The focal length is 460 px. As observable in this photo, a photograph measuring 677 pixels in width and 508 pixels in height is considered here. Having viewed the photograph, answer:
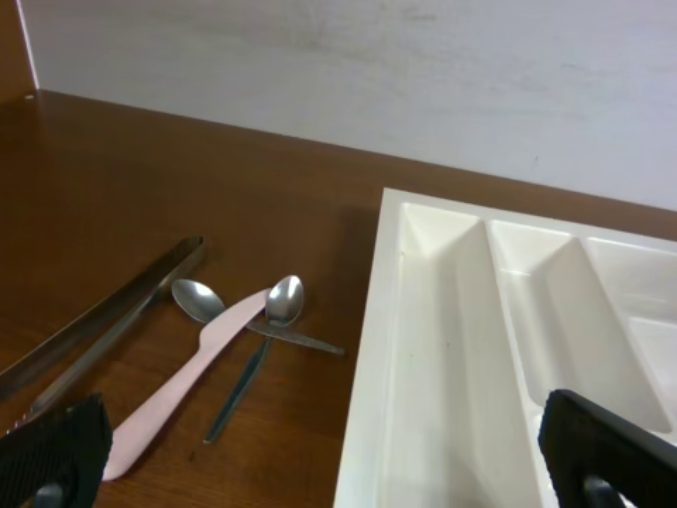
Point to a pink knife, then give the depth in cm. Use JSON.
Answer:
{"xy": [208, 346], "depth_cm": 30.4}

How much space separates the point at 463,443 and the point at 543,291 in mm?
189

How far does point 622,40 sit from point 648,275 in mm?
265

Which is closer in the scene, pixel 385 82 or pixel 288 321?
pixel 288 321

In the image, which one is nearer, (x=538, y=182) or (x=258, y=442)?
(x=258, y=442)

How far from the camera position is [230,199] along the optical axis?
1.527 ft

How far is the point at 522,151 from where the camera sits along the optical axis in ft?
1.893

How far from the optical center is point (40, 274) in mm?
343

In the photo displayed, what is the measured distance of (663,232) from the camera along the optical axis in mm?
533

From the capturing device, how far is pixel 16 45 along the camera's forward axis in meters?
0.596

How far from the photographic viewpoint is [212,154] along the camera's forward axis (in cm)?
54.4

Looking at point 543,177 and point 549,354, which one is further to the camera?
point 543,177

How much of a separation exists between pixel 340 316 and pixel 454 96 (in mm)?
344

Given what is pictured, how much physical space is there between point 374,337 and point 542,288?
0.712ft

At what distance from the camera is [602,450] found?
76 mm

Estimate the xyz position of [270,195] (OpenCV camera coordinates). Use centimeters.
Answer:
(-7.2, -6.2, 48.4)

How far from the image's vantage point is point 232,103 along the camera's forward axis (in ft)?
1.996

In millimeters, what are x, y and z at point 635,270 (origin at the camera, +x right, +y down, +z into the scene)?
(262, 14, 407)
